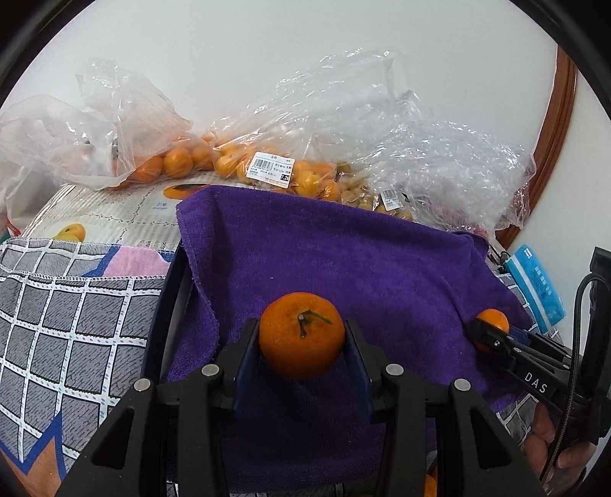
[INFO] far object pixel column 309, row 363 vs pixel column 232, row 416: pixel column 309, row 363
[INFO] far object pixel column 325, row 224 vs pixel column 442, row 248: pixel column 442, row 248
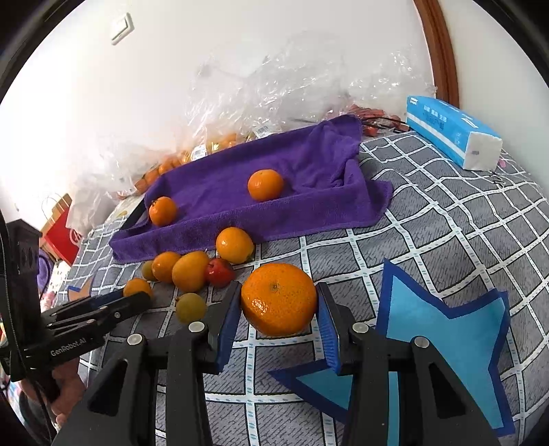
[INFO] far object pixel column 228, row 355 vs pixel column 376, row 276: pixel column 376, row 276
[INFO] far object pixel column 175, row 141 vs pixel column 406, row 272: pixel column 175, row 141
